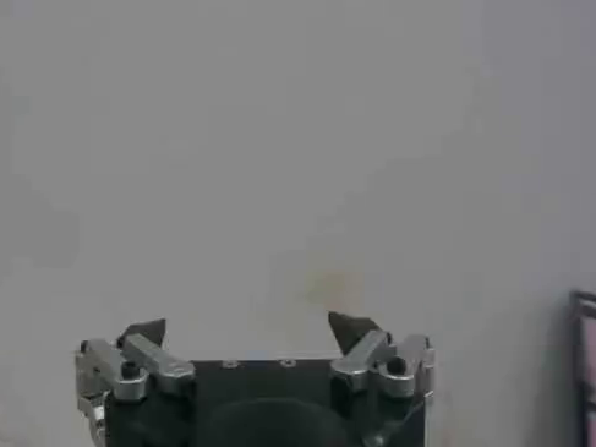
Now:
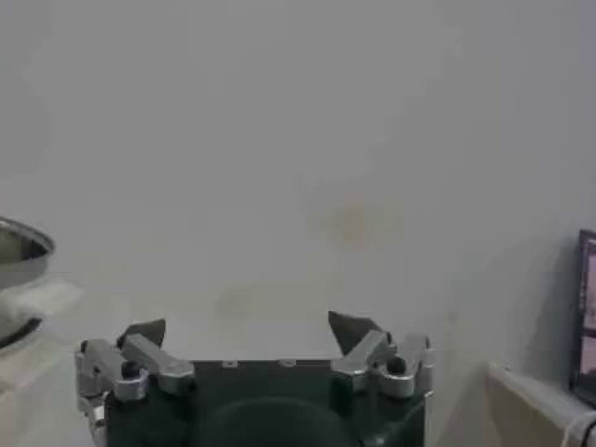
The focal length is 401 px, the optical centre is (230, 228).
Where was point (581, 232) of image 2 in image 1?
[573, 293]
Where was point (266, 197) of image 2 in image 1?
[232, 266]
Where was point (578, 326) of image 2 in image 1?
[581, 400]
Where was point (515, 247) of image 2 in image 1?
[504, 312]
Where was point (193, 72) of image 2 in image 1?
[150, 135]
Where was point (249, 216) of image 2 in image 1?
[214, 287]
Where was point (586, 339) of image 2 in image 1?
[594, 416]
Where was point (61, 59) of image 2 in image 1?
[9, 124]
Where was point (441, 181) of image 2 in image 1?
[419, 243]
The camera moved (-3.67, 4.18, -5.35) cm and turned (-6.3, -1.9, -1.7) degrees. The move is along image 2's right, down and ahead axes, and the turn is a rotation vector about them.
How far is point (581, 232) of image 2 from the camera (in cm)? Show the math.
In image 1: (573, 293)
Lens distortion: too large to triangulate
Depth ≈ 63.5 cm
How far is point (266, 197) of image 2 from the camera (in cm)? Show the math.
In image 1: (232, 266)
Lens distortion: small
Without the rotation = (232, 266) rotated by (6.3, 1.9, 1.7) degrees = (245, 222)
Shift in y = 222 - 197 = 25 px
Pixels from centre = 222 - 228 = -6 px
Depth = (focal length · move down - pixels from centre · move ahead) / shift = (401 · 4.18 - (-6) · (-5.35)) / 25 = (1676.18 - 32.1) / 25 = 1644.08 / 25 = 65.8 cm
